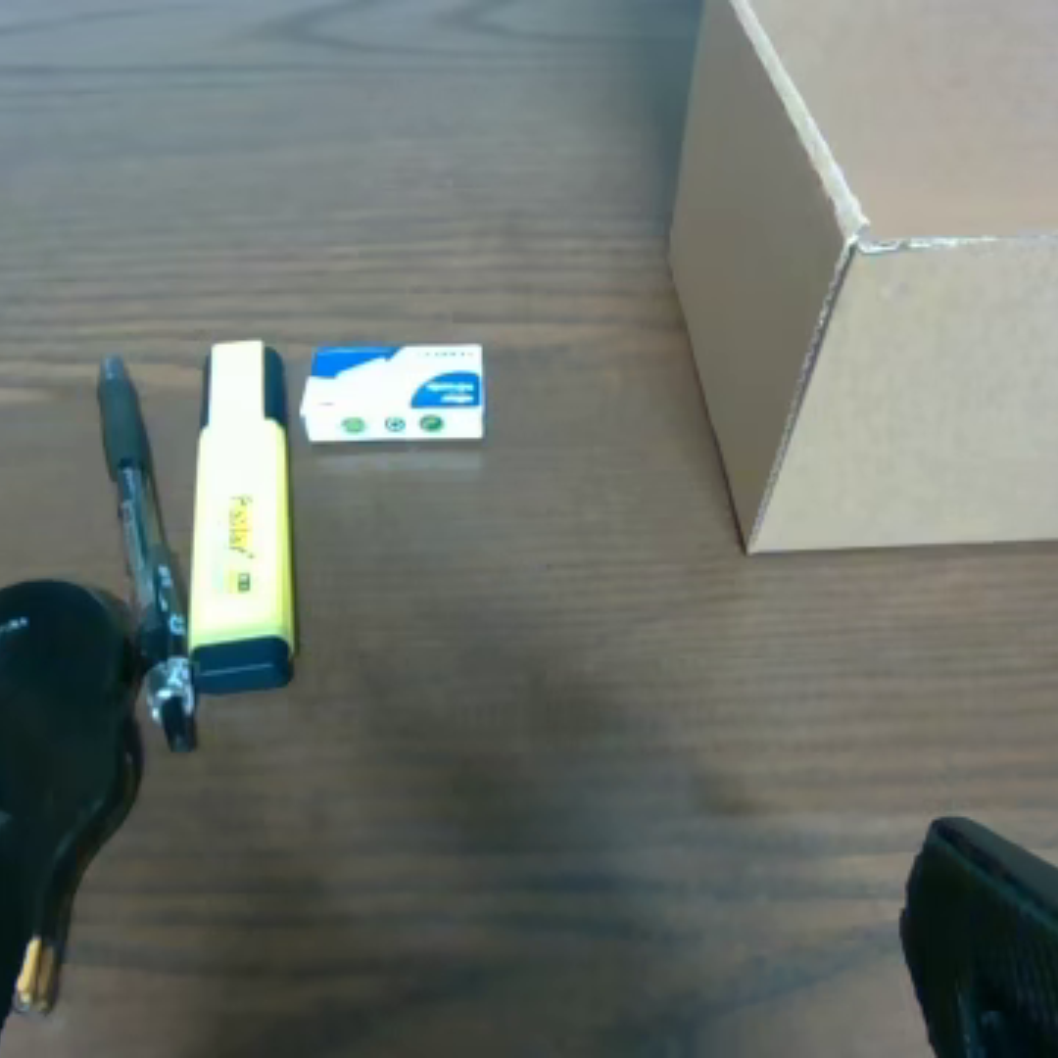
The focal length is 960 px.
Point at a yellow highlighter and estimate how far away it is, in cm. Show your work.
Pixel: (239, 518)
Edges: (195, 517), (289, 517)
Size in pixels = 289 - 195 = 94 px
Actual size ~ 2.5 cm
Depth = focal length * actual size / size in pixels = 960 * 2.5 / 94 = 25.5 cm
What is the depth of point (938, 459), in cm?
22.7
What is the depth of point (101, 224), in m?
0.362
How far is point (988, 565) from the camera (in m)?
0.253
